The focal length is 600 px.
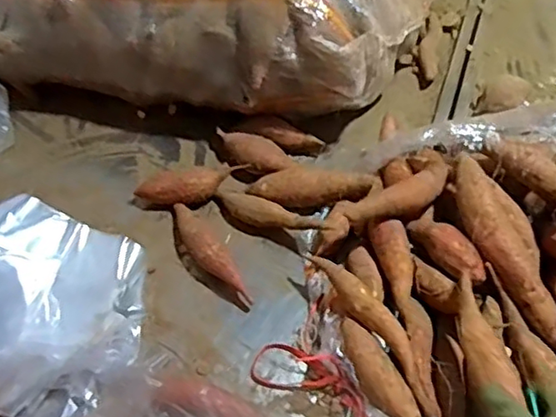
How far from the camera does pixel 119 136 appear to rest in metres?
0.94

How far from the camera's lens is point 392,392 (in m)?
0.58

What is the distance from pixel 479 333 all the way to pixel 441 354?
3.56 inches

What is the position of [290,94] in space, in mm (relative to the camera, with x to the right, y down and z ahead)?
(19, -155, 837)

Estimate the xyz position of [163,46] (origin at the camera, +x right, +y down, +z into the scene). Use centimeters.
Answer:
(-15.1, -21.4, 82.4)

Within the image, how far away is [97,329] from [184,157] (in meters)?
0.32

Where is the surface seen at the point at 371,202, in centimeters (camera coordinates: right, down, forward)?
(10.9, -0.6, 69.1)

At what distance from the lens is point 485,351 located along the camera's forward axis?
545 millimetres

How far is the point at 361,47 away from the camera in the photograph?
0.77m

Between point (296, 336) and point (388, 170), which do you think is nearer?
point (296, 336)

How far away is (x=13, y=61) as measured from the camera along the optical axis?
0.90 meters

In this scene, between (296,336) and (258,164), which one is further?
(258,164)

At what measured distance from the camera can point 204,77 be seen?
831 millimetres

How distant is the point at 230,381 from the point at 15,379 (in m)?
0.23

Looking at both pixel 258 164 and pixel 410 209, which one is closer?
pixel 410 209

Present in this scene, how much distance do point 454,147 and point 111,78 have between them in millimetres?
504

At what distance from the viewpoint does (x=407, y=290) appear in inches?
26.02

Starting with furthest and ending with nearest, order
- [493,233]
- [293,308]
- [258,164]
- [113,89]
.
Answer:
[113,89]
[258,164]
[293,308]
[493,233]

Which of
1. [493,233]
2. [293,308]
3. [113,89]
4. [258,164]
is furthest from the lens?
[113,89]

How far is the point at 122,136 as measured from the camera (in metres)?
0.93

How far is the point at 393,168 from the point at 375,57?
144mm

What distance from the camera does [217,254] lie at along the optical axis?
0.73 meters

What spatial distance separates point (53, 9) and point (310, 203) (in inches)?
17.27
